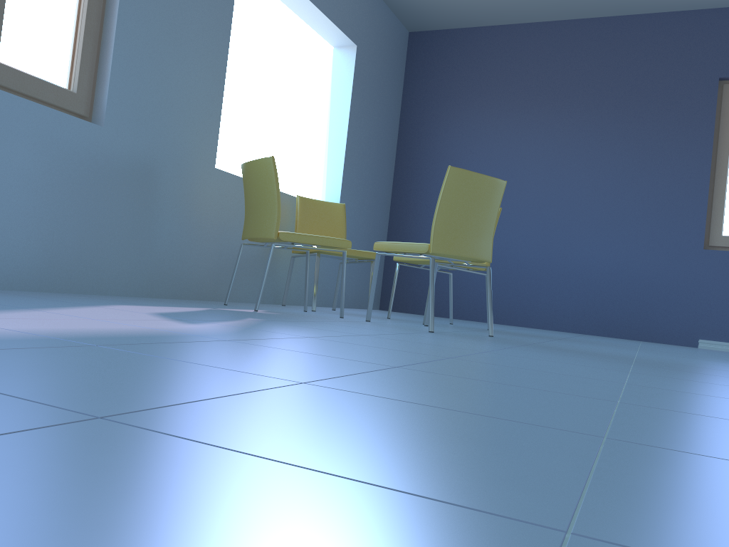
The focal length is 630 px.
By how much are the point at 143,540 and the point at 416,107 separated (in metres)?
5.53

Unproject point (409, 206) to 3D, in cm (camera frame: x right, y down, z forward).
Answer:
(40, -58, 553)

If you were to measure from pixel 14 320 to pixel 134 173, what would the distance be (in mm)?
1706

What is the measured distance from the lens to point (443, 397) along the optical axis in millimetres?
870

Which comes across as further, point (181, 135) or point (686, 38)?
point (686, 38)

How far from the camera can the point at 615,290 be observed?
4.79m

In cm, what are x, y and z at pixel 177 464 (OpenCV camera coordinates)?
(-13, 13, 44)

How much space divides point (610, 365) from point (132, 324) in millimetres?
1331

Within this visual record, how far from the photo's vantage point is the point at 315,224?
396cm

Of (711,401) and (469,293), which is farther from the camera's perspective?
(469,293)

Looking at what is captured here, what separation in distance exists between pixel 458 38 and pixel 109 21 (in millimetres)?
3478

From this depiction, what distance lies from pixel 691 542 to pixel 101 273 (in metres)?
2.70

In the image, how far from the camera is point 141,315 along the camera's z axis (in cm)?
182

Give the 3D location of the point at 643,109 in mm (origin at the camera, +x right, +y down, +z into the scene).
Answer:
(2127, -1249, 4806)

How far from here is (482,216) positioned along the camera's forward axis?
9.11ft

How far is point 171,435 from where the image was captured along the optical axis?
1.68 feet

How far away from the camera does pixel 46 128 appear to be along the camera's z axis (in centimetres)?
243

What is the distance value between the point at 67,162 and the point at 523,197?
3.60 metres

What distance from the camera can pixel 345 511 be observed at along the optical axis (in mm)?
378

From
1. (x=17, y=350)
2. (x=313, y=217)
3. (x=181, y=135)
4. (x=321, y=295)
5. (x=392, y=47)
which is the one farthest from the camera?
(x=392, y=47)

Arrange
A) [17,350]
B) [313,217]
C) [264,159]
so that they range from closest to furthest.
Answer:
[17,350] < [264,159] < [313,217]

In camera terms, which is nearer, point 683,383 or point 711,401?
point 711,401

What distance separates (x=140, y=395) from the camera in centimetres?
66
